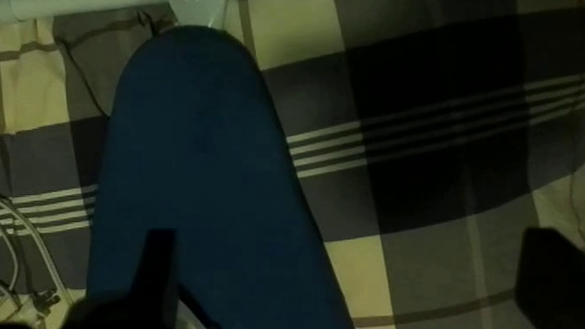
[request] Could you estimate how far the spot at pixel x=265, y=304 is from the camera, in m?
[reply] Its depth is about 0.557 m.
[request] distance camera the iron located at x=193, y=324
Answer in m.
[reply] Close to 0.552 m.
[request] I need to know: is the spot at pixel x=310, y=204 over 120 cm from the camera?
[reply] No.
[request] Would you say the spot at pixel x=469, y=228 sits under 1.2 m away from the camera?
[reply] Yes.
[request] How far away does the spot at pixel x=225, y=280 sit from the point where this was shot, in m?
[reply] 0.553 m from the camera.
